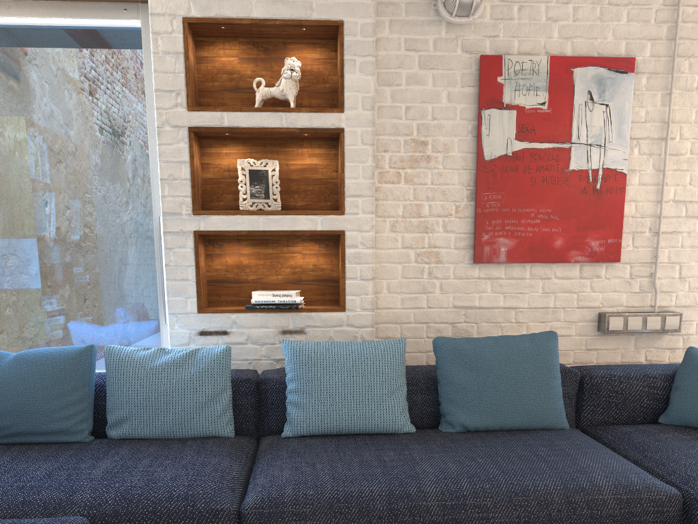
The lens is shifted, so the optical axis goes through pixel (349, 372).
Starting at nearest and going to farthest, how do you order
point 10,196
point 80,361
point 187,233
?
point 80,361
point 187,233
point 10,196

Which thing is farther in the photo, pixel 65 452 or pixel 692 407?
pixel 692 407

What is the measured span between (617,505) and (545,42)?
217 centimetres

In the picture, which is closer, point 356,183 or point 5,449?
point 5,449

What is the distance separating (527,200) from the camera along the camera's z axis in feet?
9.48

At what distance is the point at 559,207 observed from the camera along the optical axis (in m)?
2.91

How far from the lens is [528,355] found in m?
2.47

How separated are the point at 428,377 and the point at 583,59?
5.51 ft

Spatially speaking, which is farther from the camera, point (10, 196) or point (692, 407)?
point (10, 196)

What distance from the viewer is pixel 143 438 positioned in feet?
7.86

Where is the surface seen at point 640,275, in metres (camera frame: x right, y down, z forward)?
(1.49, -0.49, 3.03)

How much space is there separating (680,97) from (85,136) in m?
2.87

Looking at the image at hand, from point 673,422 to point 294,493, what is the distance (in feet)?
5.63

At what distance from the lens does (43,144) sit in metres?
2.82

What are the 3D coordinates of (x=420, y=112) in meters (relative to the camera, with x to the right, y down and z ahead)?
(0.34, -1.23, 2.82)

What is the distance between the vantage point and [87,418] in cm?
239

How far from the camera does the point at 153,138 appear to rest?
9.15 feet

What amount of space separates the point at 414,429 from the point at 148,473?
105 centimetres

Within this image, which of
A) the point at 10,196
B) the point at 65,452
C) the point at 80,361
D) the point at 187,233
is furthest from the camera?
the point at 10,196

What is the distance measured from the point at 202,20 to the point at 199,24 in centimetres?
3

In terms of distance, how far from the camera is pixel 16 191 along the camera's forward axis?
2.85 m

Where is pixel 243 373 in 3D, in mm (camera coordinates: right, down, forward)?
(-460, 3, 2595)

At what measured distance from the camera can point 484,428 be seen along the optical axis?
244 cm
